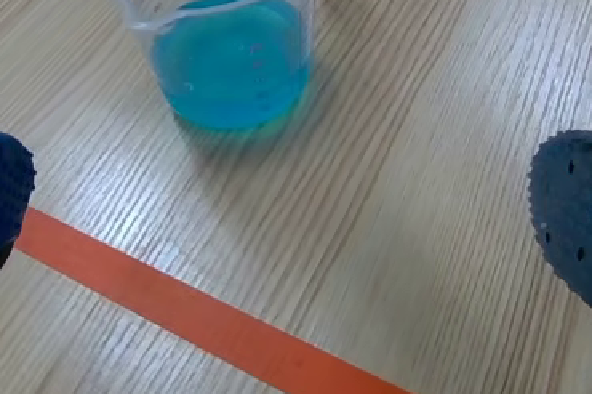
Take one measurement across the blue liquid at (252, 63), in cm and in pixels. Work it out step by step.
True span ~ 6.5 cm
Opposite edges: (160, 86), (303, 51)
Span in the image = sqrt((303 - 160)**2 + (86 - 51)**2) = 147 px
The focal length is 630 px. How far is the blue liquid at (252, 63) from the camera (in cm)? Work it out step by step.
Distance = focal length * true span / span in the image = 630 * 6.5 / 147 = 27.9 cm
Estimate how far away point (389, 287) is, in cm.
24.1
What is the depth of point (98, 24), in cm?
36.3
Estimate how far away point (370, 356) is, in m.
0.227
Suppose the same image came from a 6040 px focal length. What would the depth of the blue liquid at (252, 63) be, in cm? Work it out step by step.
Distance = focal length * true span / span in the image = 6040 * 6.5 / 147 = 267.1 cm
